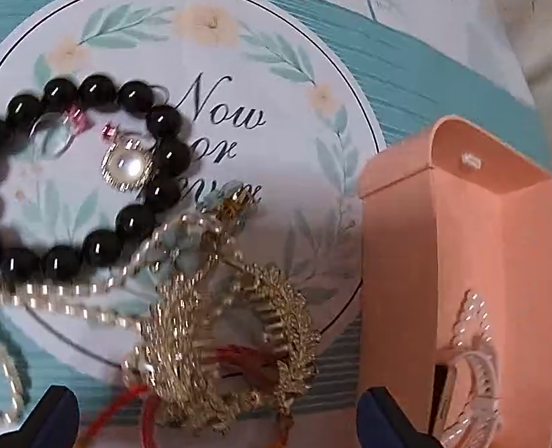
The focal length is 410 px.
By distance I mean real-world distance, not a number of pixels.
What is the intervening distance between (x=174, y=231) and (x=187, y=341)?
0.044m

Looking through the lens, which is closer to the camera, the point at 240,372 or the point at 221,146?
the point at 240,372

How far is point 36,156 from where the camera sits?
14.2cm

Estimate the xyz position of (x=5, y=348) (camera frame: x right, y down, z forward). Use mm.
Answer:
(-97, 43, 121)

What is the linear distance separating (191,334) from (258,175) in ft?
0.252

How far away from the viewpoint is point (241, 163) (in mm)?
181

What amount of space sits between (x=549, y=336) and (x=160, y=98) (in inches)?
9.90

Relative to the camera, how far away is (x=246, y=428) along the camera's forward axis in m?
0.155

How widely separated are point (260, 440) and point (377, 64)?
8.65 inches

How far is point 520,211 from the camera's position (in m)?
0.248

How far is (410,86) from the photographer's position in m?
0.251

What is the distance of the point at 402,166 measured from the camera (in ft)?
0.590

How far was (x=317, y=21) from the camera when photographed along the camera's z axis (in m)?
0.228

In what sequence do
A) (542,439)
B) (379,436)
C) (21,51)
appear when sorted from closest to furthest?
(379,436) → (21,51) → (542,439)

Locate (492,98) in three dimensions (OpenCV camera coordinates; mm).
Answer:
(185, -111, 305)

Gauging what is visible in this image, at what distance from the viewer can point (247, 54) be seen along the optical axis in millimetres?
198

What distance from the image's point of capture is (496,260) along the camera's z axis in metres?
0.250

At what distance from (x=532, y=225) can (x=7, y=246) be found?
11.43 inches

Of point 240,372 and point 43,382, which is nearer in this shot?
point 43,382

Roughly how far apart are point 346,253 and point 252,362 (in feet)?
0.231

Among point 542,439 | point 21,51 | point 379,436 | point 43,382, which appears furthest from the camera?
point 542,439

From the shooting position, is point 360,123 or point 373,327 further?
point 360,123

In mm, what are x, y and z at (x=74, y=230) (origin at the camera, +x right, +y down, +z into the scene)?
(-75, 1, 143)
